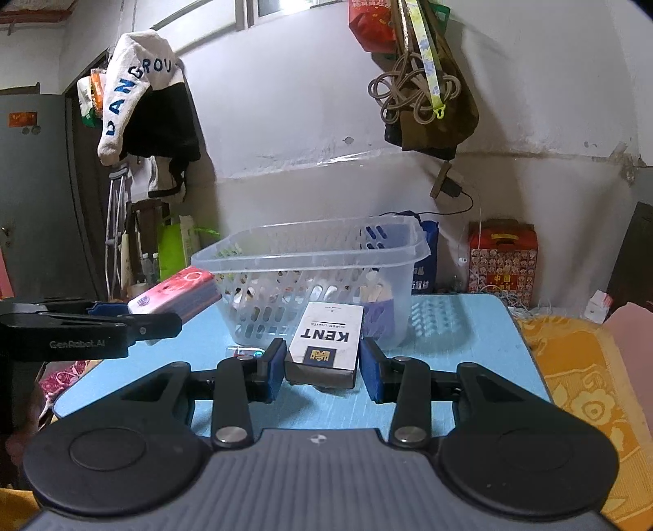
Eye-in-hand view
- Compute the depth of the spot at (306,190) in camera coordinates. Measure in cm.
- 113.9cm.
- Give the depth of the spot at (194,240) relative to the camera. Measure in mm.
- 1291mm.
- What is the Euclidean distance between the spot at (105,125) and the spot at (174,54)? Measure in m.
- 0.564m.
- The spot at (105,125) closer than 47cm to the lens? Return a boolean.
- False
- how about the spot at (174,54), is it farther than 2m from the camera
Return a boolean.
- False
